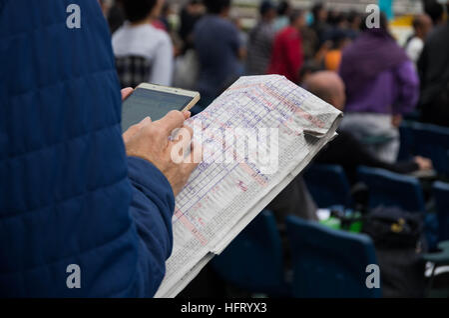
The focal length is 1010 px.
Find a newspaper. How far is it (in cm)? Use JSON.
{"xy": [238, 171], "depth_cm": 156.4}
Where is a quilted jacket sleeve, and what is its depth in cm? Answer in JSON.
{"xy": [151, 222], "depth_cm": 144.8}
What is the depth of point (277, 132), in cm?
159.2
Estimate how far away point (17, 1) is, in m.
1.30
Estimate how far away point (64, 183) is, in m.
1.32
